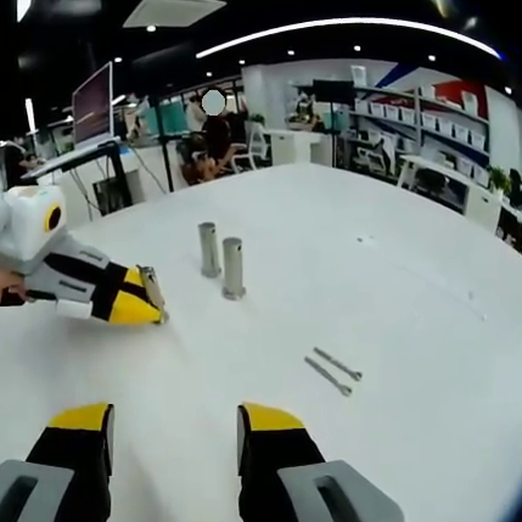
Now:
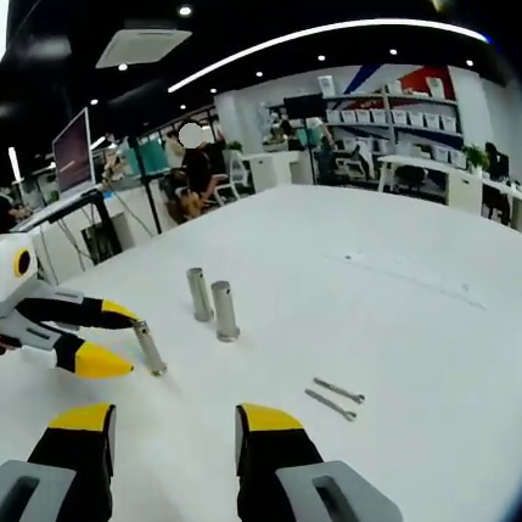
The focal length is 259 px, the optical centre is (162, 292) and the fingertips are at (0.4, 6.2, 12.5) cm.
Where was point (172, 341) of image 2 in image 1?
[177, 291]
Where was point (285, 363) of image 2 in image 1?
[287, 328]
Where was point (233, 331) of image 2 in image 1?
[238, 289]
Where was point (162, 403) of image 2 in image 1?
[162, 354]
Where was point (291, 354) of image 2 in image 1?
[294, 321]
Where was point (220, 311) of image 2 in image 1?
[228, 267]
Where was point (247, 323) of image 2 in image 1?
[252, 284]
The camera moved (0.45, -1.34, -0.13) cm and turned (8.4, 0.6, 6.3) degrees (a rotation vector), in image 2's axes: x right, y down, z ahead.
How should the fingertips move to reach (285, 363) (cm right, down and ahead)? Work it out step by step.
Match in image 1: (287, 328)
Lens distortion: too large to triangulate
Estimated depth ≈ 21.8 cm
Right of the camera ≈ 11.6 cm
Down from the camera ≈ 6.7 cm
Offset = (right, down, depth) − fingertips = (11.6, 6.7, 21.8) − (0.4, 6.2, 12.5) = (11.2, 0.5, 9.3) cm
Between the fingers? no
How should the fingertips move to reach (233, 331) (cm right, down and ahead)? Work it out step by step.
Match in image 1: (238, 289)
Lens distortion: too large to triangulate
Estimated depth ≈ 26.5 cm
Right of the camera ≈ 7.5 cm
Down from the camera ≈ 4.2 cm
Offset = (right, down, depth) − fingertips = (7.5, 4.2, 26.5) − (0.4, 6.2, 12.5) = (7.1, -2.0, 14.0) cm
Between the fingers? no
